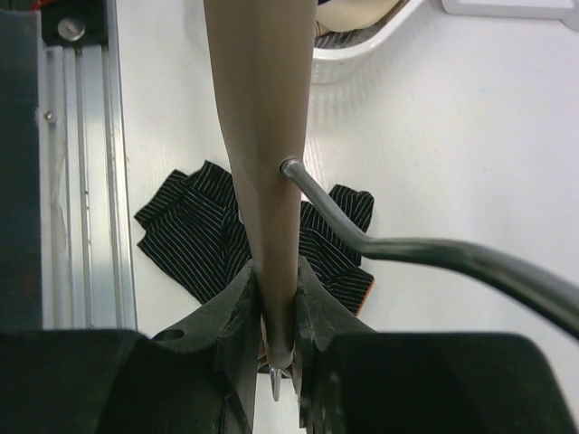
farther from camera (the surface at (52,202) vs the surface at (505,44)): the surface at (505,44)
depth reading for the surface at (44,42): 400 millimeters
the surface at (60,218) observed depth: 365 millimeters
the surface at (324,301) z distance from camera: 97 millimeters
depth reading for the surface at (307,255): 327 millimeters
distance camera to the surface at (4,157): 375 millimeters
